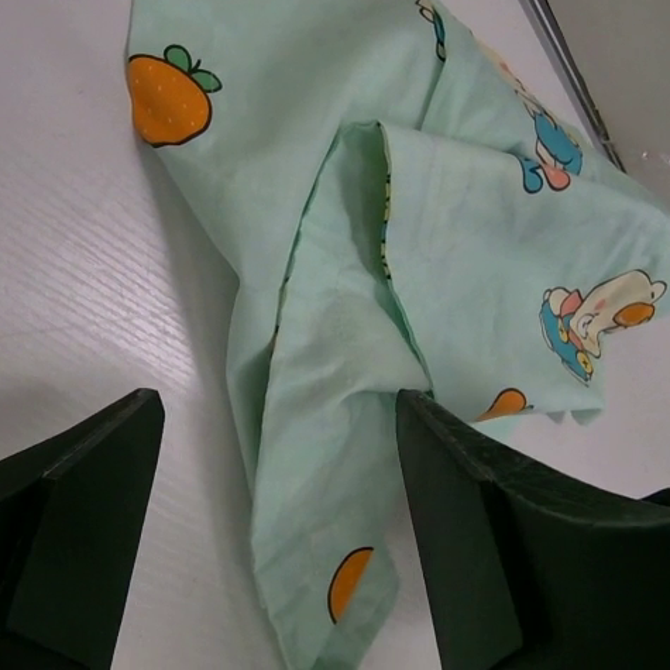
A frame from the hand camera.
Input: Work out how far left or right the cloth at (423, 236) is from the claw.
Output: Right: 60 millimeters.
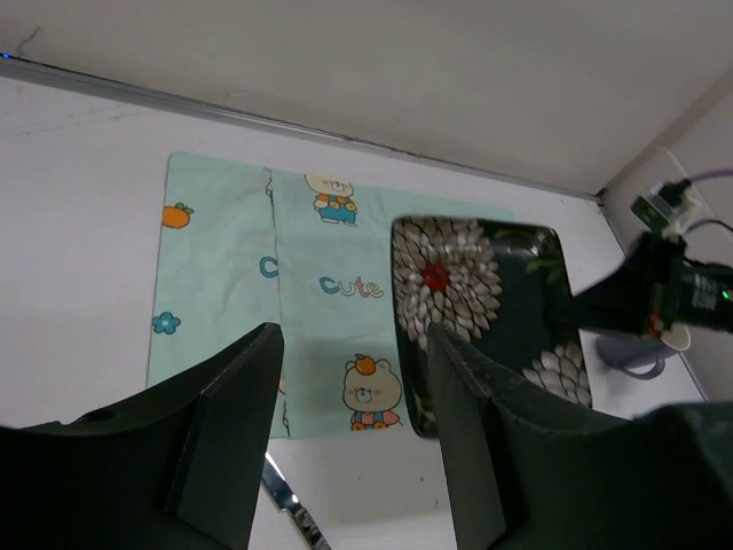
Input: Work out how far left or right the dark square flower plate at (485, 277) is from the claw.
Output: Right: 115 millimeters.
